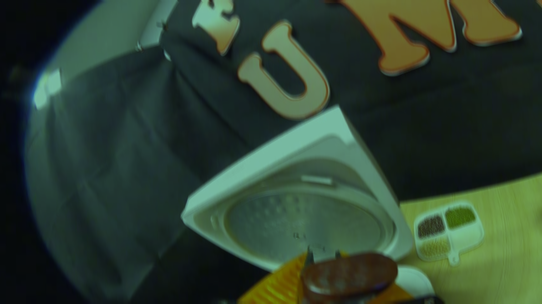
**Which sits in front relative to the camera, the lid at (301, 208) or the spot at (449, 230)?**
the lid at (301, 208)

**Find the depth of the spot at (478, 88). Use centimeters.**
22.9 centimetres

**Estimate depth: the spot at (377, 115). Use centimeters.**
45.3 centimetres

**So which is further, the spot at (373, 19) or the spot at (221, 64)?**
the spot at (221, 64)

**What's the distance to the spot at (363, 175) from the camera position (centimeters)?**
12.4 centimetres

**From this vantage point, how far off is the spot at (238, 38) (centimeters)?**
54.6 centimetres

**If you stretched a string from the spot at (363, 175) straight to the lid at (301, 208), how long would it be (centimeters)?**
6.9 centimetres

